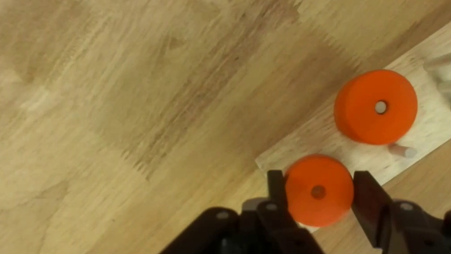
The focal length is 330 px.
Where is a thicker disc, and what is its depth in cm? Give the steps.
Location: (369, 111)
Endpoints: (375, 70), (375, 144)
Apparent size = 144 - 70 = 74 px
Physical size ≈ 3.5 cm
Distance = focal length · physical size / apparent size = 330 · 3.5 / 74 = 15.6 cm
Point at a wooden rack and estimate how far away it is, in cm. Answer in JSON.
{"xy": [432, 125], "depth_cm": 18.9}
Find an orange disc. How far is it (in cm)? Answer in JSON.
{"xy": [319, 206], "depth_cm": 15.8}
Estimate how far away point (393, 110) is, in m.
0.16
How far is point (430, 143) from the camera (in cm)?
19.1
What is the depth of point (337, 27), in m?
0.19
